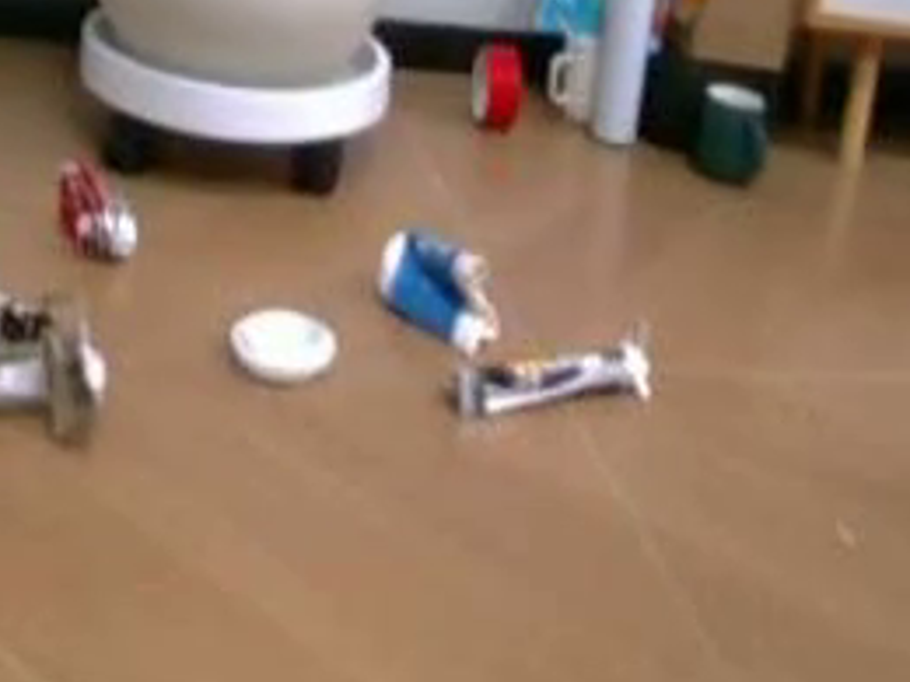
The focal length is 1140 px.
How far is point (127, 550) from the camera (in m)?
0.781
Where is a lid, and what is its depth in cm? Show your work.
Pixel: (278, 344)
Endpoints: (229, 347), (337, 347)
Size in the image = 337 - 229 = 108 px
Real size ≈ 9.7 cm
Distance = focal length * real size / size in the image = 1140 * 9.7 / 108 = 102.4 cm
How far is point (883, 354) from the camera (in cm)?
117.3
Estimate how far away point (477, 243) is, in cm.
128.5
